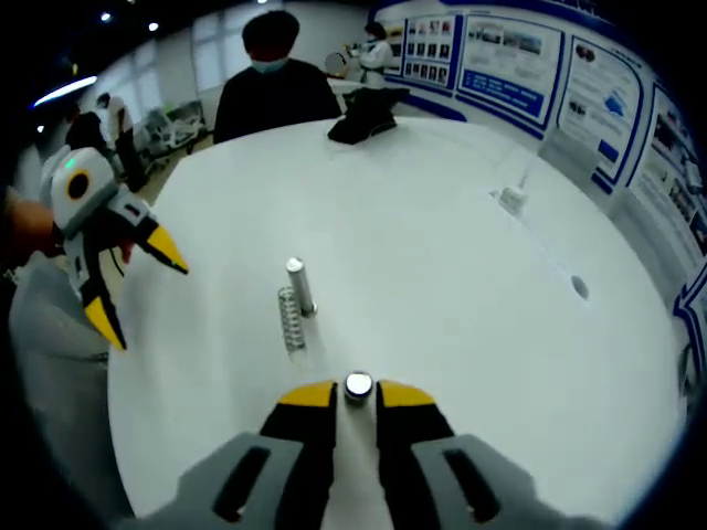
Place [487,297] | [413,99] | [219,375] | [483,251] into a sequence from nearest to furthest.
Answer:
[219,375], [487,297], [483,251], [413,99]

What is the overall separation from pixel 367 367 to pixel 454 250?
16.0 cm

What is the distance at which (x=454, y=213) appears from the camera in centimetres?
28.6

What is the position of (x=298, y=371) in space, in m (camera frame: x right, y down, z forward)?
(-0.043, 0.073, 0.157)

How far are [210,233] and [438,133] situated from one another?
0.613 m

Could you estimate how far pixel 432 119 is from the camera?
656 millimetres

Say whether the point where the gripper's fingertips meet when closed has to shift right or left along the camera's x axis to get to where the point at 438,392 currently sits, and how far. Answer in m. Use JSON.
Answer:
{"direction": "right", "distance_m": 0.056}

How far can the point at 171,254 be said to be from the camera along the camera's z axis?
0.135 metres

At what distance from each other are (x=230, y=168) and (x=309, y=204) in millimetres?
234

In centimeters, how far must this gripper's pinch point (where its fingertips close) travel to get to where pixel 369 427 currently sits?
4.4

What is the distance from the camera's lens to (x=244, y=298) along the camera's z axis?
0.636 feet

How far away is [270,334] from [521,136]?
2385mm

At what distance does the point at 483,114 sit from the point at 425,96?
102.9 cm

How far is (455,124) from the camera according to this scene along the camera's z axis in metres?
0.663

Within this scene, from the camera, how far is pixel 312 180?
32.6 centimetres

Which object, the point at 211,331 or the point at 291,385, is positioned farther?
the point at 211,331

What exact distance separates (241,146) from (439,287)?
53.7 centimetres

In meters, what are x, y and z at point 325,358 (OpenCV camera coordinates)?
(-0.024, 0.064, 0.165)

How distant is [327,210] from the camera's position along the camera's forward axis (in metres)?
0.277

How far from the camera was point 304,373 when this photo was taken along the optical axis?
156 mm

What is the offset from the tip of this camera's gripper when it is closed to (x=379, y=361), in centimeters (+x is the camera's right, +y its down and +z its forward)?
(1.2, 0.5, 3.9)

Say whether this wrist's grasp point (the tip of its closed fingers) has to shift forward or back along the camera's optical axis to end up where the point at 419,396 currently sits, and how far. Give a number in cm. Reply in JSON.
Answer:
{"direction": "back", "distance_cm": 4.5}

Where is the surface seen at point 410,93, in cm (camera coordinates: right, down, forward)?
(77.0, -261.4, 257.6)

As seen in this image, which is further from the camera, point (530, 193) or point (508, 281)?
point (530, 193)

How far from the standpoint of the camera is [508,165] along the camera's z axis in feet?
1.485

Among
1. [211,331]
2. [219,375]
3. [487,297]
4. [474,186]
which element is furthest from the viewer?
[474,186]

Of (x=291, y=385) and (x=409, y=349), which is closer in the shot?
(x=291, y=385)
